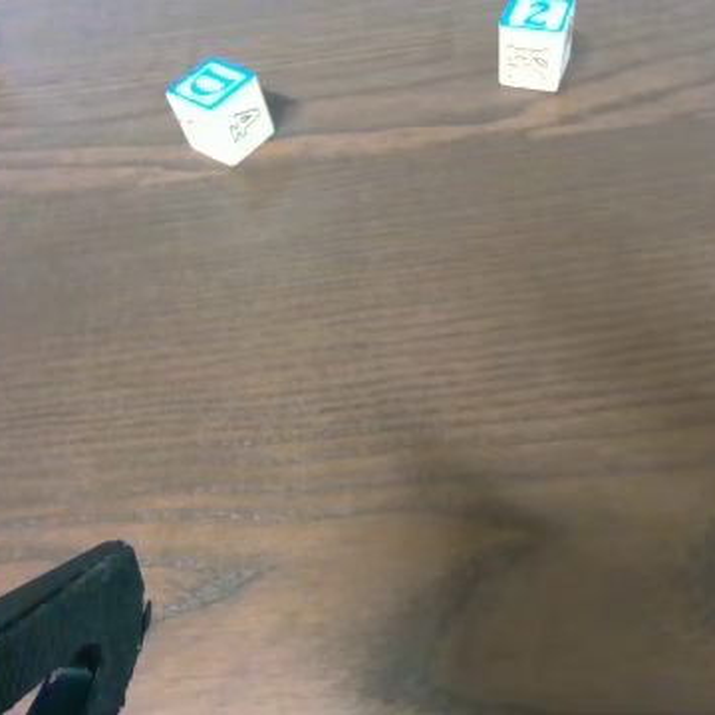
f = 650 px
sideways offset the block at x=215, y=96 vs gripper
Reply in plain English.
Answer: For the block at x=215, y=96: 0.10 meters to the left.
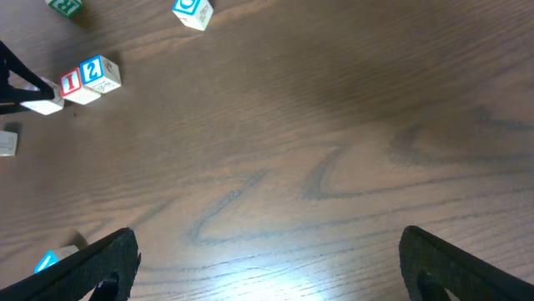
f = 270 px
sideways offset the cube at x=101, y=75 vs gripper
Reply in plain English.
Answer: For the cube at x=101, y=75: 0.19 meters to the left.
